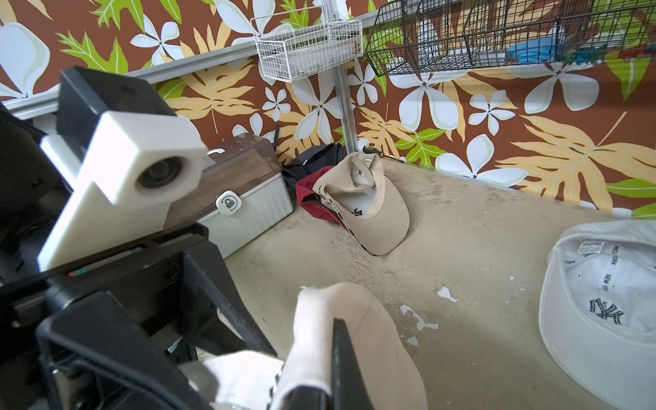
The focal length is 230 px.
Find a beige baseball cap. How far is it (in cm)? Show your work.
Position in the image: (356, 190)
Opposite edges: (338, 164), (400, 241)
Span in pixels = √((400 − 338)² + (241 − 164)²) = 99 px
Physical span ≈ 21.8 cm
Distance = focal length × physical span / span in pixels = 230 × 21.8 / 99 = 50.6 cm
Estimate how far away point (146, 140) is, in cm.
8.5
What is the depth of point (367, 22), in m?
0.639
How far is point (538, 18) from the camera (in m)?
0.409
